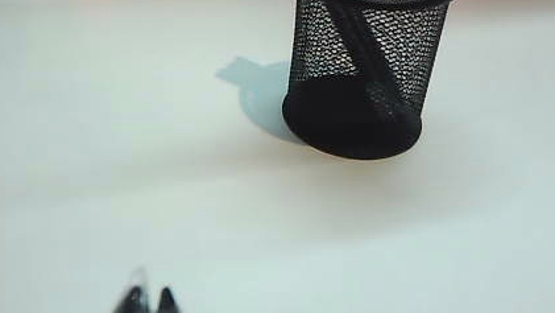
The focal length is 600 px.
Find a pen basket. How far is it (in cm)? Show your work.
Location: (367, 37)
Edge pixels: (293, 45), (435, 52)
Span in pixels = √((435 − 293)² + (52 − 45)²) = 142 px
Physical span ≈ 7.5 cm
Distance = focal length × physical span ÷ span in pixels = 600 × 7.5 ÷ 142 = 31.7 cm
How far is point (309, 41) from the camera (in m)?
0.325
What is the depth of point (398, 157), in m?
0.338
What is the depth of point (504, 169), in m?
0.330
